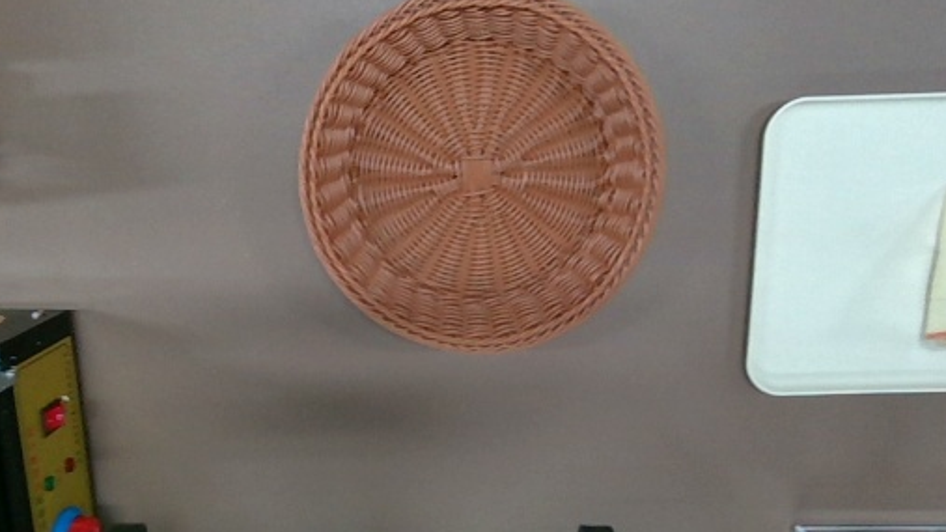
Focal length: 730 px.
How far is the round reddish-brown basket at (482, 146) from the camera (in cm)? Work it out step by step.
Real size: about 29.0 cm
Opposite edges: (301, 167), (663, 167)
Size in pixels = 663 - 301 = 362 px
Distance = focal length * real size / size in pixels = 730 * 29.0 / 362 = 58.5 cm
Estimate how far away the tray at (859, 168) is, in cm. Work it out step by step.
Real size: about 26.7 cm
Opposite edges: (880, 96), (880, 391)
Size in pixels = 391 - 96 = 295 px
Distance = focal length * real size / size in pixels = 730 * 26.7 / 295 = 66.1 cm
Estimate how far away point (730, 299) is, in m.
0.656
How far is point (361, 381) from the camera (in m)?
0.689
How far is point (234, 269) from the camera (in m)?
0.666
